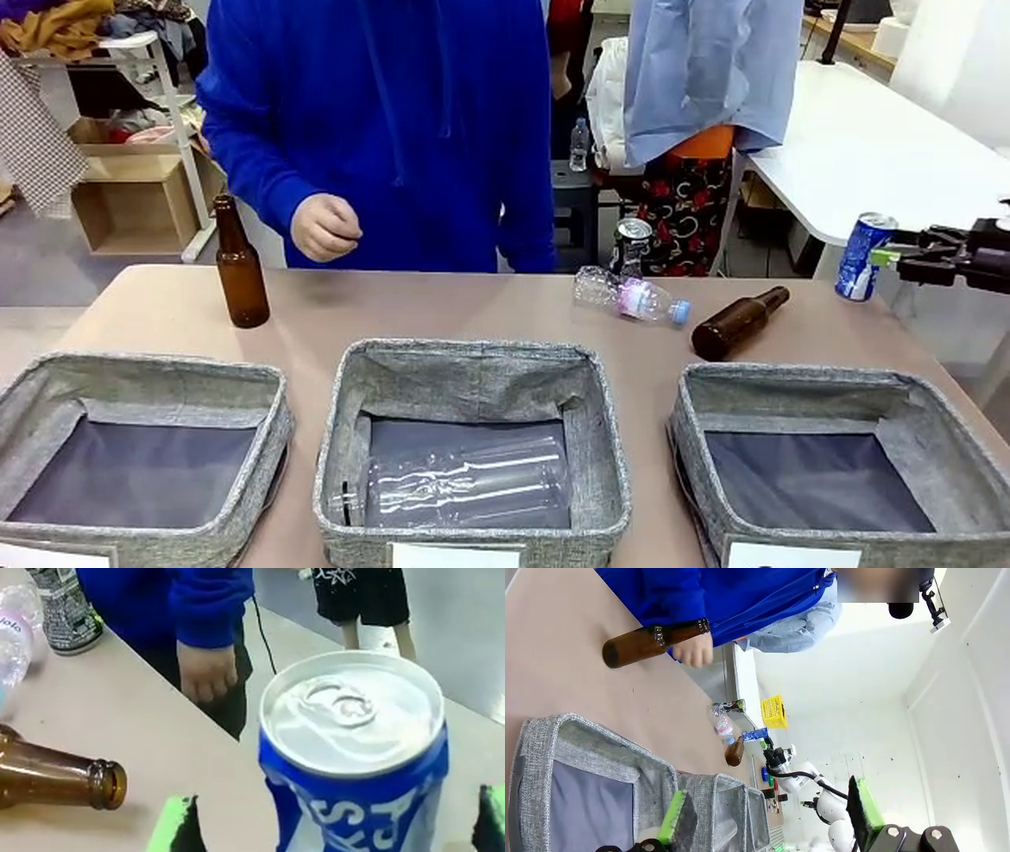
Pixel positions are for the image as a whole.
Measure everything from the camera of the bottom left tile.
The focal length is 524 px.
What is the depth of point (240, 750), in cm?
31.7
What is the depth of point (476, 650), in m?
2.029
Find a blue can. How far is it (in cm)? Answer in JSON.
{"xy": [355, 816], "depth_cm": 14.0}
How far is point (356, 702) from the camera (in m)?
0.151
